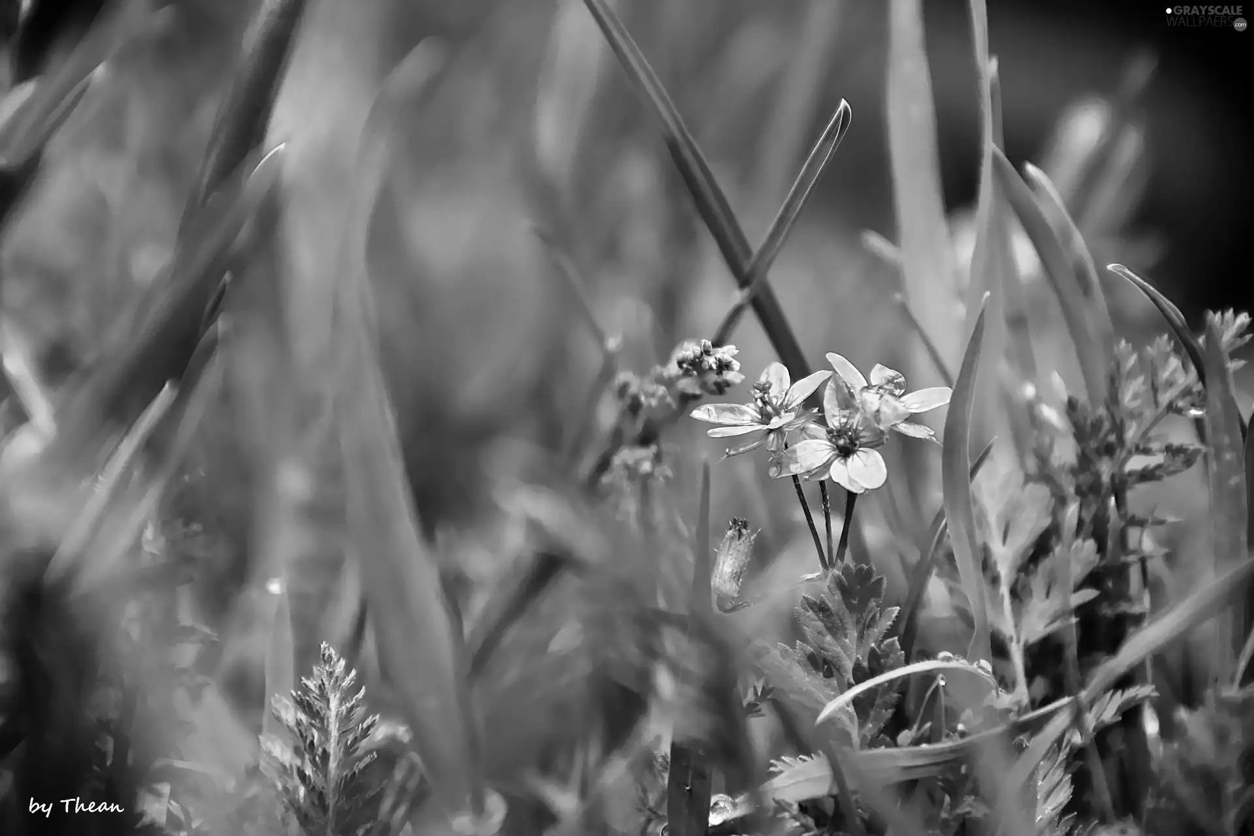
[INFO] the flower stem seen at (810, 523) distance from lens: 9.7 cm
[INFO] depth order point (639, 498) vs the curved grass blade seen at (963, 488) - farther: point (639, 498)
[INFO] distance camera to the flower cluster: 9.8 cm
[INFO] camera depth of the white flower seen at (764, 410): 10.2 cm
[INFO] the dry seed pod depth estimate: 10.2 cm
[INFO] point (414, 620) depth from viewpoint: 11.3 cm
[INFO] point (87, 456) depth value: 11.9 cm
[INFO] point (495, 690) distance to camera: 12.2 cm
